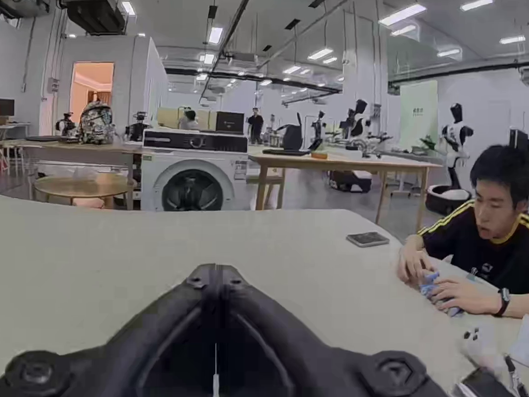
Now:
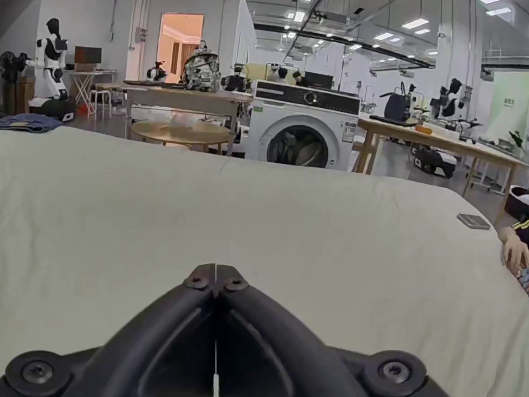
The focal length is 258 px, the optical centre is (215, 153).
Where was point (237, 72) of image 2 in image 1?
[140, 120]
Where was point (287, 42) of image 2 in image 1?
[201, 84]
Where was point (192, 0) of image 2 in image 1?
[102, 48]
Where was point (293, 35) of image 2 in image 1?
[205, 77]
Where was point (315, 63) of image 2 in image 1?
[229, 102]
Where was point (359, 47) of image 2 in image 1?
[269, 83]
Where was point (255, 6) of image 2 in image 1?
[167, 50]
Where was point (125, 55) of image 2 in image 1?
[38, 106]
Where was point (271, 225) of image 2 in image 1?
[125, 276]
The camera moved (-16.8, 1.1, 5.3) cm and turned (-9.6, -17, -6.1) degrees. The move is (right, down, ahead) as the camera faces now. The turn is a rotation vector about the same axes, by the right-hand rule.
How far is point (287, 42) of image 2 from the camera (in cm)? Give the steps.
Same point in image 1: (201, 84)
Lens distortion: too large to triangulate
Estimated depth: about 771.4 cm
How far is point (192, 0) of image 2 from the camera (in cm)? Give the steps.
Same point in image 1: (102, 48)
Lens distortion: too large to triangulate
Estimated depth: about 577.5 cm
